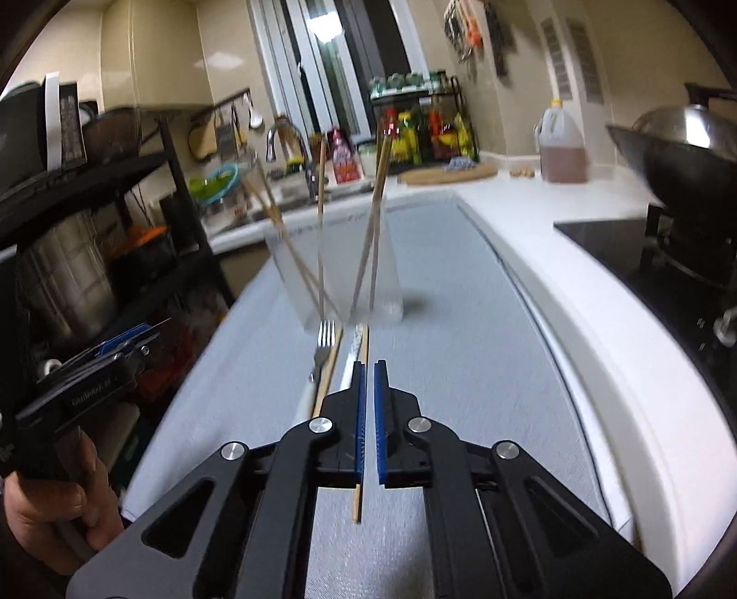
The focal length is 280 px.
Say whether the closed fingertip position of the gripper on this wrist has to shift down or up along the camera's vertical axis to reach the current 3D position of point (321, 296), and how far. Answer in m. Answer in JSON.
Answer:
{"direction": "up", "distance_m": 0.043}

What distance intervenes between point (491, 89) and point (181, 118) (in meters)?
1.465

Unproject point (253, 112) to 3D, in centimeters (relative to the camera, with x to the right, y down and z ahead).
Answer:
(-56.3, -92.5, 107.5)

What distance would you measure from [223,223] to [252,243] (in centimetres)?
49.4

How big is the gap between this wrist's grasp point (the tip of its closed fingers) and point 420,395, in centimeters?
14.2

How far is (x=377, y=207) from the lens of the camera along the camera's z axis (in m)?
0.282

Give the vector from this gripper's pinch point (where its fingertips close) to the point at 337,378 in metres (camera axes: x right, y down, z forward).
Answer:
(-0.034, 0.047, 0.166)

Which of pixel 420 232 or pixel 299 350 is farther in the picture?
pixel 420 232

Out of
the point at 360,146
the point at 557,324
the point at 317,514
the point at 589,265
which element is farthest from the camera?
the point at 360,146

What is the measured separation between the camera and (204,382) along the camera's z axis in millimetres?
331

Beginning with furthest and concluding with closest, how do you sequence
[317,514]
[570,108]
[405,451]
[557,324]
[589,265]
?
1. [570,108]
2. [589,265]
3. [557,324]
4. [317,514]
5. [405,451]

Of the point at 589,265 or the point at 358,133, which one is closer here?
the point at 589,265

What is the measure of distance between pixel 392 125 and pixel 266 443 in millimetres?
1152

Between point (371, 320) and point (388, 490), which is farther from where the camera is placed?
point (371, 320)

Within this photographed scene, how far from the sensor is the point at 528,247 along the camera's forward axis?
0.332m

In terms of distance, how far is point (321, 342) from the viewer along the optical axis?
0.356 metres

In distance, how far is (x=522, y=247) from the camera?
13.26 inches

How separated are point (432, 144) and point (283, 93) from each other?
835 millimetres

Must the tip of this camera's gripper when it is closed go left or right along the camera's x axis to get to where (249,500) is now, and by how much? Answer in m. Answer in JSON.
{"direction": "left", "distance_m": 0.034}

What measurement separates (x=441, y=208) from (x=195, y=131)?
4.469ft

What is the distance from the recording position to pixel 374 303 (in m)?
0.351

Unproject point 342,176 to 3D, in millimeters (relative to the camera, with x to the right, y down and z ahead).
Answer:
(-120, -566, 1193)

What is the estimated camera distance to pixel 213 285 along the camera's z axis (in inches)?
35.86

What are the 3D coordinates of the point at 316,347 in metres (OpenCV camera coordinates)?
(-0.066, 0.058, 0.352)

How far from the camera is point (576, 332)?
0.197m

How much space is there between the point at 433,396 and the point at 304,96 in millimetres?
1508

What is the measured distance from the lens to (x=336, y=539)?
0.150 m
